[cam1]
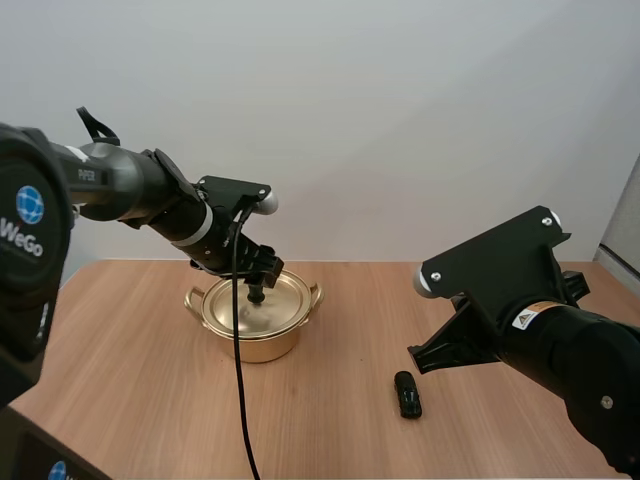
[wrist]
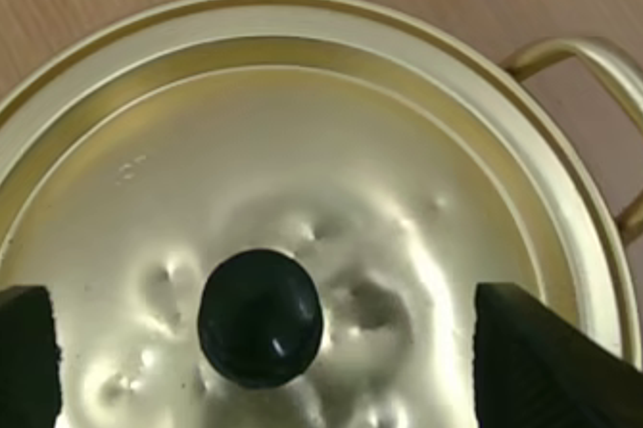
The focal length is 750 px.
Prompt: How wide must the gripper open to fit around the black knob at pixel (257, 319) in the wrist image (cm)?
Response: 2.7

